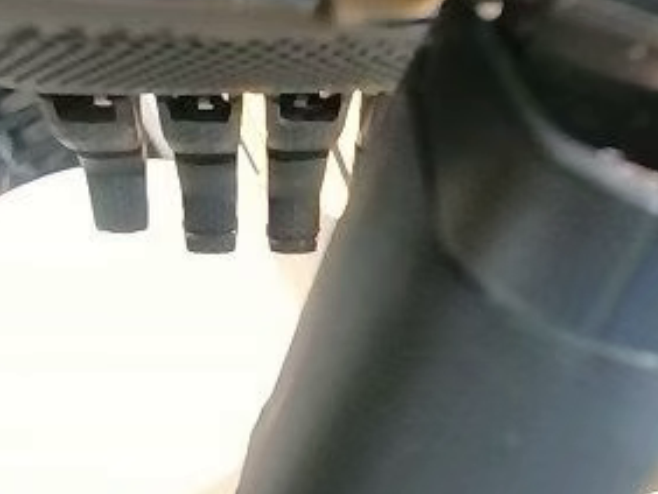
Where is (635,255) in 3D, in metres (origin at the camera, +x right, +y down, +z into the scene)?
(0.021, 0.001, 0.049)

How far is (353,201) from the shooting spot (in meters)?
0.063

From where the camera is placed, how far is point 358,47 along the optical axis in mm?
70

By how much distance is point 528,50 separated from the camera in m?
0.055

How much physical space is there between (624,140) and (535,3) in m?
0.012

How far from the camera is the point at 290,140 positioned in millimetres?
143

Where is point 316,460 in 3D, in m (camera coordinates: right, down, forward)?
(-0.001, 0.019, 0.061)

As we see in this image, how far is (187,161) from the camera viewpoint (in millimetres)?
153

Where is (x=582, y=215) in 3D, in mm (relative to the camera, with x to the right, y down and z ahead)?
(17, -2, 49)

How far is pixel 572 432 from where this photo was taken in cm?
5.4

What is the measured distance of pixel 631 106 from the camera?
56 millimetres

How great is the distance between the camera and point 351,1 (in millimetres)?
60

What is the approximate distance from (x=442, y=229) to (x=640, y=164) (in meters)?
0.017

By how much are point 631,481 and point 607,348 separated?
0.047 ft

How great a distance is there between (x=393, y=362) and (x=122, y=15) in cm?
3.6

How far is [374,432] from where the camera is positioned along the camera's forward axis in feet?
0.187

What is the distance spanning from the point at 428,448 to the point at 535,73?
0.030 metres
